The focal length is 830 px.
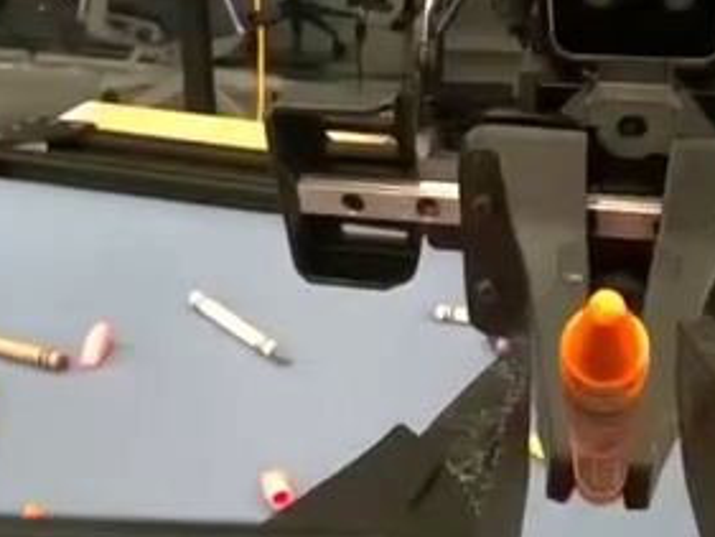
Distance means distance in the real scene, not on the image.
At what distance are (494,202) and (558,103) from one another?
39 mm

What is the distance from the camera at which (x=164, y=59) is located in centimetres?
327.6

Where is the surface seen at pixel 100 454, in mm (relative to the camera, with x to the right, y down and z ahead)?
(-116, 85, 417)

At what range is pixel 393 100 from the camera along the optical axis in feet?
0.653

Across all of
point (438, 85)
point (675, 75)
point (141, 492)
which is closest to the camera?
point (675, 75)

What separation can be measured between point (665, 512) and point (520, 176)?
0.255m

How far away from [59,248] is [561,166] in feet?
1.556

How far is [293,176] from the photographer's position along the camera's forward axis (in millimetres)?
215

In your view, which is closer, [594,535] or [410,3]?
[594,535]

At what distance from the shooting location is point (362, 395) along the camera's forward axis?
0.447 m

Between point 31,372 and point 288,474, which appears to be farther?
point 31,372

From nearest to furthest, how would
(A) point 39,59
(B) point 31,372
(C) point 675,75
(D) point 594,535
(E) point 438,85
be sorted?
1. (C) point 675,75
2. (D) point 594,535
3. (B) point 31,372
4. (E) point 438,85
5. (A) point 39,59

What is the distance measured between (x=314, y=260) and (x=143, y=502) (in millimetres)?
205

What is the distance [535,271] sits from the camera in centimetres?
16.5

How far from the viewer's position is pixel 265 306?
0.525m

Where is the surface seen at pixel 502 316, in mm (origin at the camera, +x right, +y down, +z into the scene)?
(36, 12, 198)

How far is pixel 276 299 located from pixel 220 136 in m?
0.258

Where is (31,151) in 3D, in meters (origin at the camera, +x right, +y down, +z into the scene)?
(-0.251, -0.094, 0.698)

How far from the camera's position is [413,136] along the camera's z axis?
20.5cm

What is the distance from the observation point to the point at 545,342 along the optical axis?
0.155 m

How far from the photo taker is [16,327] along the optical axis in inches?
20.00

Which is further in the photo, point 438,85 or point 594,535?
point 438,85

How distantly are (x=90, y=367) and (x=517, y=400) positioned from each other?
42.3cm
